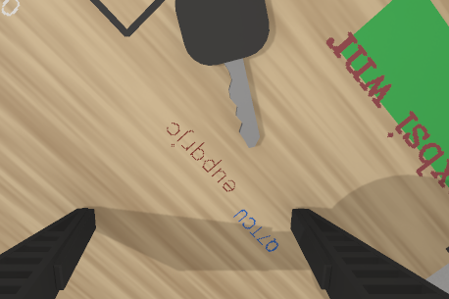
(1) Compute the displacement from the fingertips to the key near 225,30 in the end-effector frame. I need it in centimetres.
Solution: 1.0 cm to the right, 6.6 cm up, 0.0 cm back
